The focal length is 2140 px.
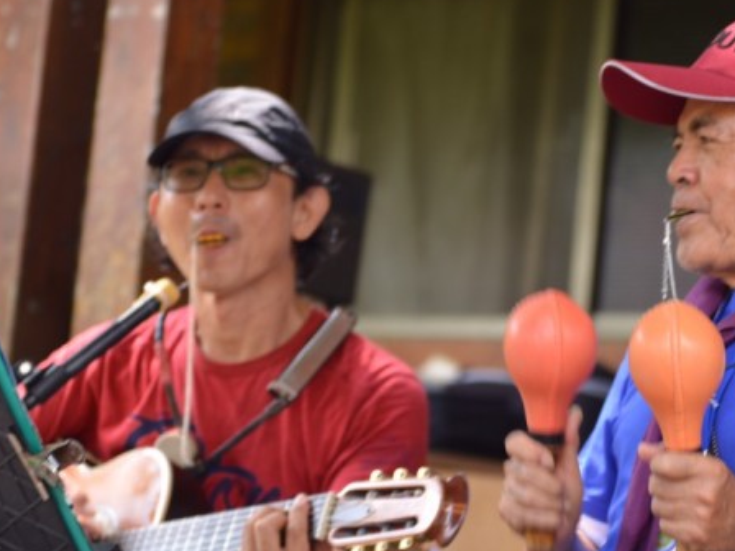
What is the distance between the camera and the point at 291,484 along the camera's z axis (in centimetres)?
339

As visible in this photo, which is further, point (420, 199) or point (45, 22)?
point (420, 199)

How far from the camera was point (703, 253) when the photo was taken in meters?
2.55

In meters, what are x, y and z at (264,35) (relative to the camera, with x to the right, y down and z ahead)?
(-0.36, -0.84, 7.53)

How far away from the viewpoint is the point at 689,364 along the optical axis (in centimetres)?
218

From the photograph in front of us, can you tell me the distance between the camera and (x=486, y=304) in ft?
23.2

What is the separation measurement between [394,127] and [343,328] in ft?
12.9

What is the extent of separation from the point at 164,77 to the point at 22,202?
459 millimetres

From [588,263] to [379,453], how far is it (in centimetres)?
355

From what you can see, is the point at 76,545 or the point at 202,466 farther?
the point at 202,466

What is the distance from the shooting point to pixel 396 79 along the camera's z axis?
7396 mm

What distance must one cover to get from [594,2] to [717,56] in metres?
4.45

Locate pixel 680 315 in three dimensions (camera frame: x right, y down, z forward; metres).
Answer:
(0.32, 0.04, 2.21)

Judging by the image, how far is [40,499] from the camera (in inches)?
107

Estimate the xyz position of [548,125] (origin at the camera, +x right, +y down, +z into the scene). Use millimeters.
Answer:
(594, -492, 7005)

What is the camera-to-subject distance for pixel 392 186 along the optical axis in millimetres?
7337

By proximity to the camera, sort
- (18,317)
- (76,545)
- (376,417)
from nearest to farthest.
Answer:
1. (76,545)
2. (376,417)
3. (18,317)

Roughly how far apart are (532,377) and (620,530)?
262 mm

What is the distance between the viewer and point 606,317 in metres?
6.68

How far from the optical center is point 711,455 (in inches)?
91.6

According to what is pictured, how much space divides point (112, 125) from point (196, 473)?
128 cm

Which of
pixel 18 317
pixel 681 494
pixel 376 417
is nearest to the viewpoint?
pixel 681 494

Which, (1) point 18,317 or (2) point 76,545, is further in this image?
(1) point 18,317
